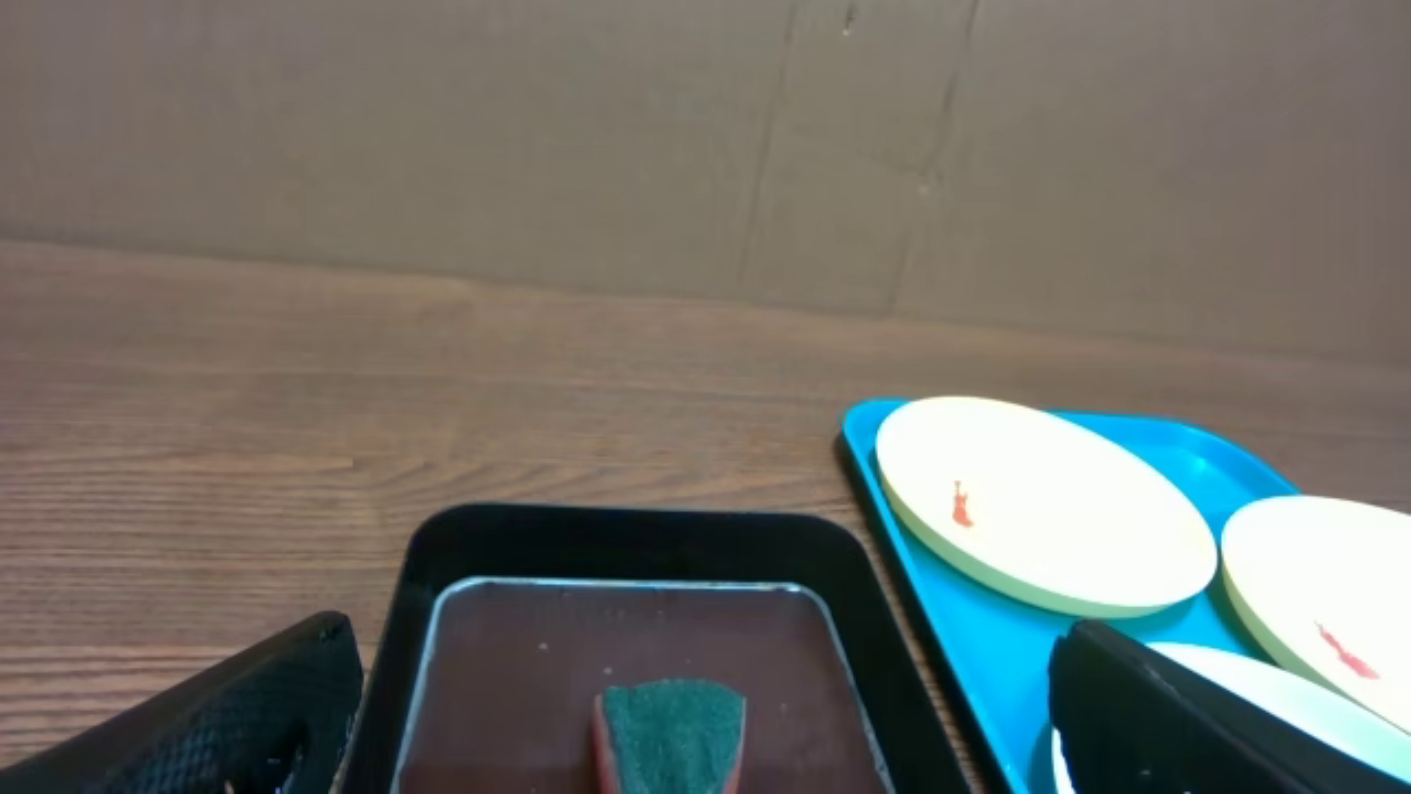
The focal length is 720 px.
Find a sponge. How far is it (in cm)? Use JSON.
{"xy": [669, 724], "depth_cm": 23.7}
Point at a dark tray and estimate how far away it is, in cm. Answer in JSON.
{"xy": [737, 592], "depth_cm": 32.9}
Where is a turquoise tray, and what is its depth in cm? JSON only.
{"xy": [993, 631], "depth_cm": 33.4}
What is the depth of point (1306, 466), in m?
0.532
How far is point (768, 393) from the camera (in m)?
0.503
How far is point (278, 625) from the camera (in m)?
0.279
